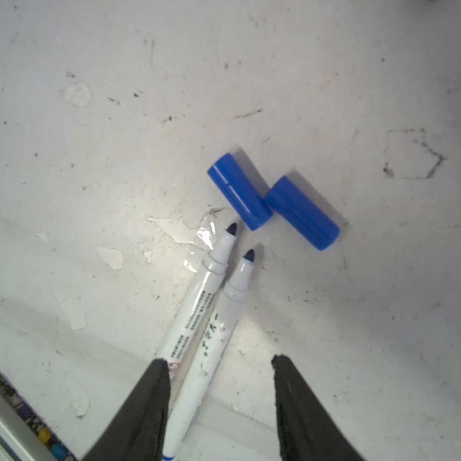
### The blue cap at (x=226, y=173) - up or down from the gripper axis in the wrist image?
Up

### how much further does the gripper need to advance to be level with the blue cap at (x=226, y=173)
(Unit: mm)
51 millimeters

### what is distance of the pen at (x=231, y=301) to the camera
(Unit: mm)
126 millimeters

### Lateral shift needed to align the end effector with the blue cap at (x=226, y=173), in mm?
5 millimeters right

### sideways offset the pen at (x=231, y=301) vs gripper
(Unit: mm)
8 millimeters right

